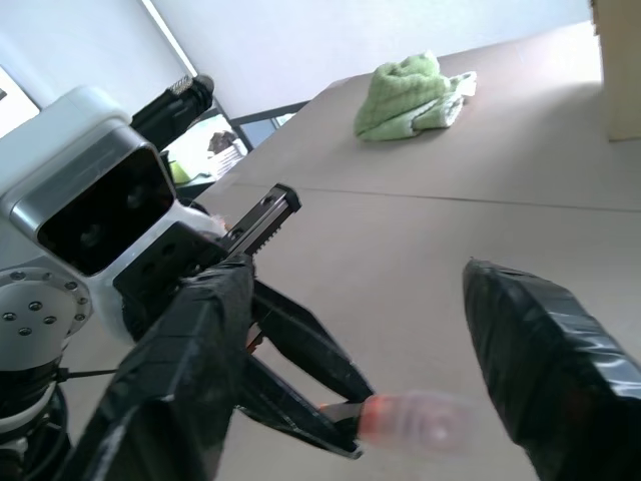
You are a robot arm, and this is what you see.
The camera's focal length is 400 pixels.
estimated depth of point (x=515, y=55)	53.7 cm
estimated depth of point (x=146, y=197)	12.9 cm
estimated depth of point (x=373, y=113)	51.2 cm
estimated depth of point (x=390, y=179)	45.9 cm
